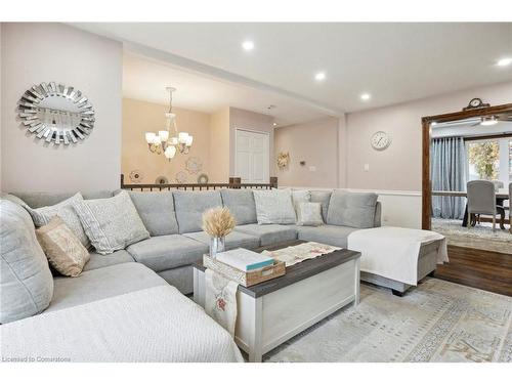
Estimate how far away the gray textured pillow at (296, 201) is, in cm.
364.1
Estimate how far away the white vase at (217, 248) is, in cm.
167.1
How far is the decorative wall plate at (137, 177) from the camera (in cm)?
494.5
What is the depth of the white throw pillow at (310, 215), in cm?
336.5
